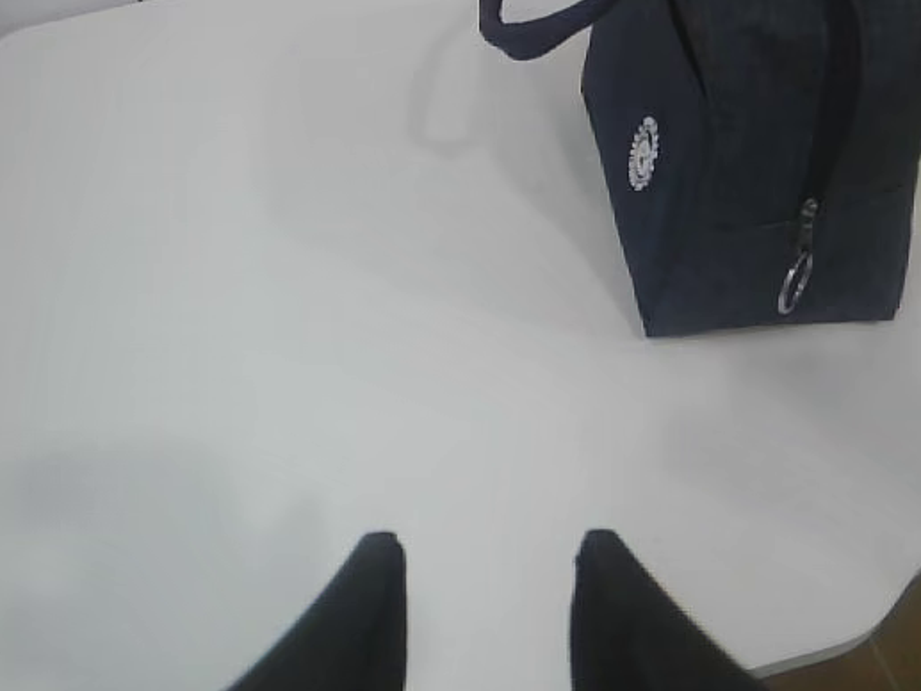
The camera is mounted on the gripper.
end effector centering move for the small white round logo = right by 0.080 m, then up by 0.023 m
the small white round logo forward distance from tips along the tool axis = 0.337 m
